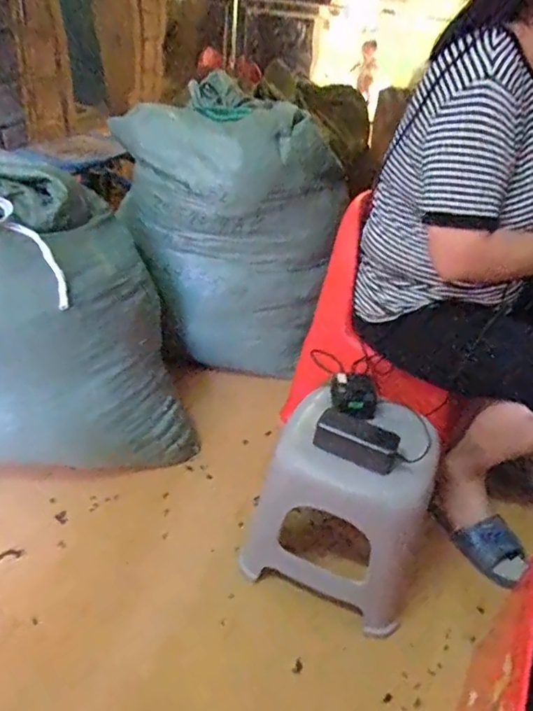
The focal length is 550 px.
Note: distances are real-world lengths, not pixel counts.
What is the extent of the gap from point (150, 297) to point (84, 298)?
192mm

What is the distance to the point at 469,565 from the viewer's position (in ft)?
3.673

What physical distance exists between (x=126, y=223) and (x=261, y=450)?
2.292ft

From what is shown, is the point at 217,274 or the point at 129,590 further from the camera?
the point at 217,274

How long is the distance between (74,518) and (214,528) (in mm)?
295

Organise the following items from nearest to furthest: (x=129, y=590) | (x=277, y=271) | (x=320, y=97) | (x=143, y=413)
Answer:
1. (x=129, y=590)
2. (x=143, y=413)
3. (x=277, y=271)
4. (x=320, y=97)

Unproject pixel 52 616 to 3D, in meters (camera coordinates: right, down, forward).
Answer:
(-0.387, 0.471, 0.985)

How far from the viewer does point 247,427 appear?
4.620 feet

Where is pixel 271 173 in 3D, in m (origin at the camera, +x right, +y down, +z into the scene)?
(0.011, -0.429, 1.289)

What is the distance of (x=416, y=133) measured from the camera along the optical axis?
0.958 meters

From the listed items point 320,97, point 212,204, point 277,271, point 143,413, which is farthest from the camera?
point 320,97

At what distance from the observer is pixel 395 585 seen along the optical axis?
1.063 m

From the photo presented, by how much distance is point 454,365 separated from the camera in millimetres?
1141

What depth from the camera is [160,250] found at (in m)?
1.410

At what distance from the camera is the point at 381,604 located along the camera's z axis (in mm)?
1021

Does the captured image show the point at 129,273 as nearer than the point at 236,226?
Yes

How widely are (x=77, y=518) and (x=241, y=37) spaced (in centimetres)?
143.9

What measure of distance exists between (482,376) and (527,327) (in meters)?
0.130

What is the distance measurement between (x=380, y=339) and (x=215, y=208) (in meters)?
0.519

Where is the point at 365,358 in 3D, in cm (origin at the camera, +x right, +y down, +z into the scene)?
(21.3, 0.7, 117.4)

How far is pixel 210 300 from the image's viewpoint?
1472 mm

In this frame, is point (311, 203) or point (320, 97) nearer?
point (311, 203)

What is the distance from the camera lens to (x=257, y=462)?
136.6cm
